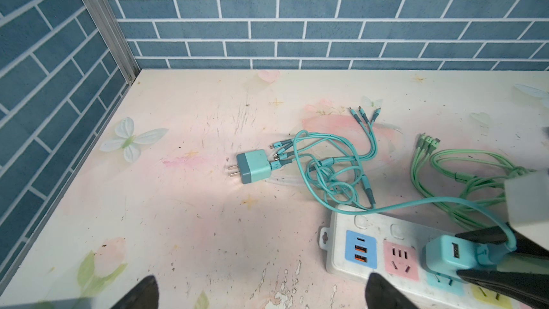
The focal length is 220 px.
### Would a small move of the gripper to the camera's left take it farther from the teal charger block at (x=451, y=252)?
yes

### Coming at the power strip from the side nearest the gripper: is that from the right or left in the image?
left

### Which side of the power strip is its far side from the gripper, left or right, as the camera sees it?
right

